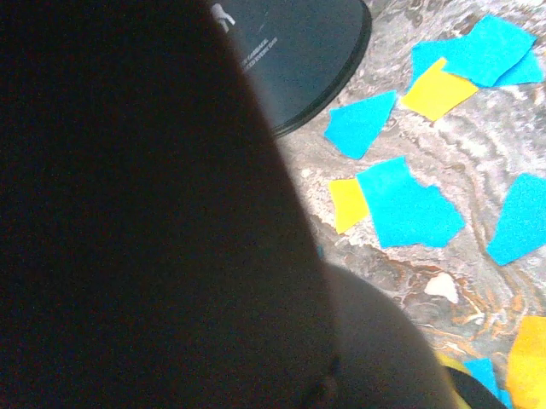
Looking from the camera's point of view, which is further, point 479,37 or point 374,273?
point 479,37

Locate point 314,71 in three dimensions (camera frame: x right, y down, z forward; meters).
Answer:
(0.043, -0.142, 0.352)

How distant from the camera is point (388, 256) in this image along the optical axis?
0.256m

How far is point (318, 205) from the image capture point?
0.326 meters

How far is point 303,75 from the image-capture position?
35.1cm

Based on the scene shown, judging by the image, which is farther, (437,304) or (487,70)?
(487,70)

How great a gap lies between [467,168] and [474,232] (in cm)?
5.1

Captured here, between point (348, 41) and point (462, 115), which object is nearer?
point (462, 115)

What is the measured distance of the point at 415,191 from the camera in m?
0.264

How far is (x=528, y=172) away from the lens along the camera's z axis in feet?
0.711

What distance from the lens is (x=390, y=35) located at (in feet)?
1.178

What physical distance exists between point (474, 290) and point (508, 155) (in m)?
0.098

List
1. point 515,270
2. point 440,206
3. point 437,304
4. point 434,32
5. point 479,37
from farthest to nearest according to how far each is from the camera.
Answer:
point 434,32 → point 479,37 → point 440,206 → point 437,304 → point 515,270

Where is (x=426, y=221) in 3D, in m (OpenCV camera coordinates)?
(0.114, 0.012, 0.248)

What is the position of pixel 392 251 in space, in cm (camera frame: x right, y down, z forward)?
(9.1, 3.6, 25.5)

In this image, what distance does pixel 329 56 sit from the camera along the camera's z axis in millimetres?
352

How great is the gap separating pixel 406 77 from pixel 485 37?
6.8 centimetres

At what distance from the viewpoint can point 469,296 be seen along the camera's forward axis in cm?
20.9

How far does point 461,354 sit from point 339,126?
9.22 inches

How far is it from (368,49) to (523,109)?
0.618ft

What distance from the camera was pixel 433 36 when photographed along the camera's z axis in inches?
12.52

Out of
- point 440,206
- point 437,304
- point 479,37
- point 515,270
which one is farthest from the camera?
point 479,37
